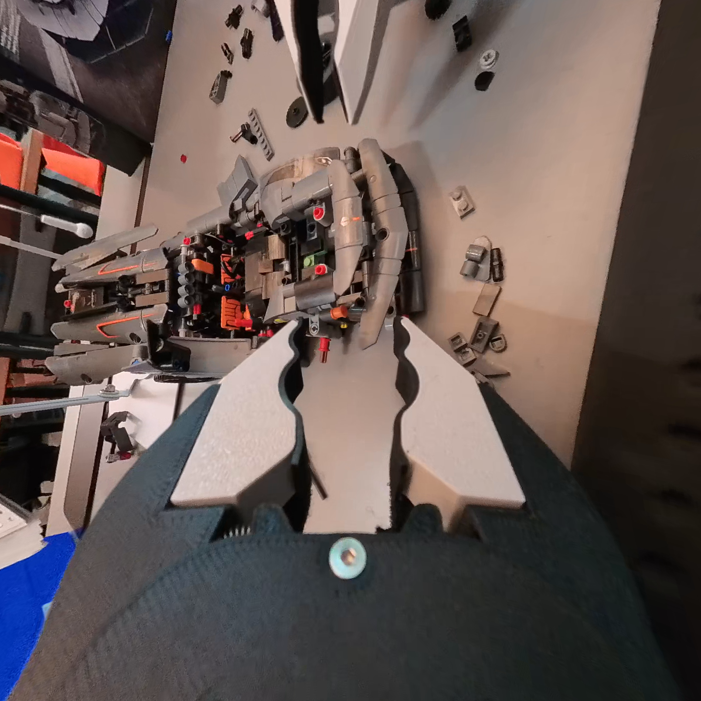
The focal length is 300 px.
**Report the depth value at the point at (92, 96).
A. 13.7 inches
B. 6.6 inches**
A

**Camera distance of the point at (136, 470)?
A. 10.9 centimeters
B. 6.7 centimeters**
B

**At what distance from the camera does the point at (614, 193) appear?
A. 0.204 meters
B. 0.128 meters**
B

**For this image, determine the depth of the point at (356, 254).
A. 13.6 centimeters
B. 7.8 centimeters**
A

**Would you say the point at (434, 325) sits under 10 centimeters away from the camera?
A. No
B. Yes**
A

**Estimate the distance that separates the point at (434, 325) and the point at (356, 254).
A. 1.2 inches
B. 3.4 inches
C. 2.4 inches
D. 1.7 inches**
C

